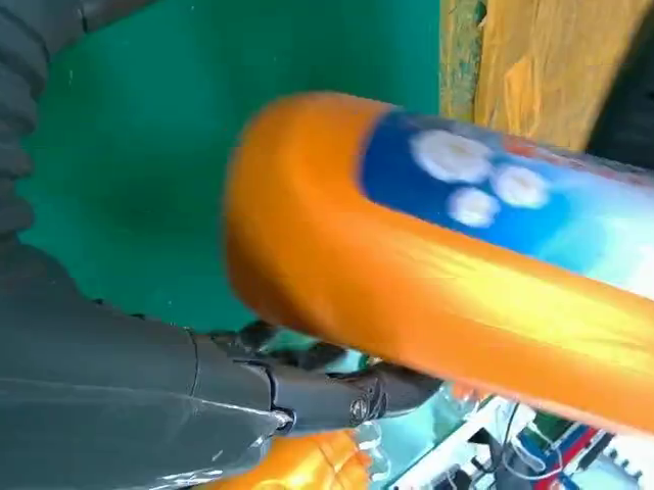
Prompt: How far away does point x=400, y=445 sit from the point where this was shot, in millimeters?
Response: 655mm

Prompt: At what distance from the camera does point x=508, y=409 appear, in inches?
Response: 31.1in

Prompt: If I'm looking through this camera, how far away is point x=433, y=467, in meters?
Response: 0.838m

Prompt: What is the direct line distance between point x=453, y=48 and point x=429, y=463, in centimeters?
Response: 75.8cm

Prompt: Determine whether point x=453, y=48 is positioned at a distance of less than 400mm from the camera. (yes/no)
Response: Yes

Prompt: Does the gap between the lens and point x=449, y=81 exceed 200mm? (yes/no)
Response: Yes

